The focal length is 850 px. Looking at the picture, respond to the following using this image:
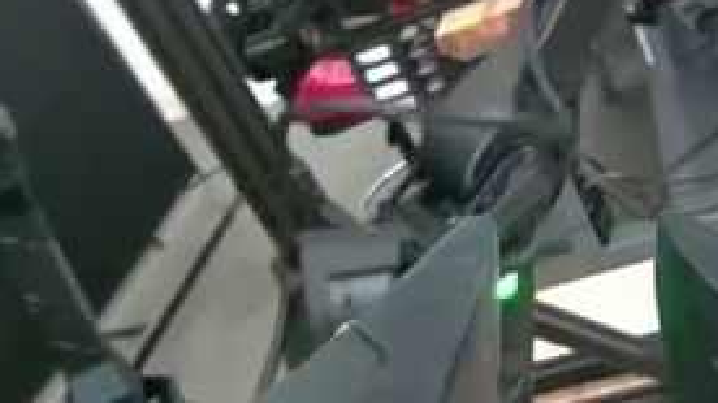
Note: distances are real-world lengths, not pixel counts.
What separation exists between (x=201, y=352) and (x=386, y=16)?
5.116 ft

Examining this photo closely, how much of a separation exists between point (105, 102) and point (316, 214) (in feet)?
10.525

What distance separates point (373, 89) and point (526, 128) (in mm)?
1452

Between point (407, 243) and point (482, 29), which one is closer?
point (407, 243)

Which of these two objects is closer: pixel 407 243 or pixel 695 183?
pixel 407 243

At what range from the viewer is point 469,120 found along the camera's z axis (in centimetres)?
42.5

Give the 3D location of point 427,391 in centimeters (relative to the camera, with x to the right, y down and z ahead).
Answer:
(0.5, 1.4, 6.5)

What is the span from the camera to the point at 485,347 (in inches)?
3.38

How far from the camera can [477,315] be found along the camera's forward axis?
0.080 metres

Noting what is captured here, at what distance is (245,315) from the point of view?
9.860ft

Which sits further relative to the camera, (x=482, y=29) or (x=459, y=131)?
(x=482, y=29)

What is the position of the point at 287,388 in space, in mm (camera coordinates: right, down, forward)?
(-5, 14, 68)

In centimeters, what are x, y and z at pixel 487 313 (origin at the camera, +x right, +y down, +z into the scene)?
(1.3, 1.1, 8.6)

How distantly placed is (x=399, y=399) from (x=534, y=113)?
0.363m

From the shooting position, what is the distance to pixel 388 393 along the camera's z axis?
65 millimetres

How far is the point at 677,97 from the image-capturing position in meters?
2.160

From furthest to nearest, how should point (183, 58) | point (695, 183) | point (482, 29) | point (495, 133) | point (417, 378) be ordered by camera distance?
1. point (695, 183)
2. point (482, 29)
3. point (183, 58)
4. point (495, 133)
5. point (417, 378)

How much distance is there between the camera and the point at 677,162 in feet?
6.375

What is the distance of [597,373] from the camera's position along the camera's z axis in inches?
27.10

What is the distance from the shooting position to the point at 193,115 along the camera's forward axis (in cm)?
57.3

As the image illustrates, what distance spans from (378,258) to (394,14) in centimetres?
141.1

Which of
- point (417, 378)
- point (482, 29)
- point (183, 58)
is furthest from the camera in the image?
point (482, 29)

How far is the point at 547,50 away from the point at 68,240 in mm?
3109
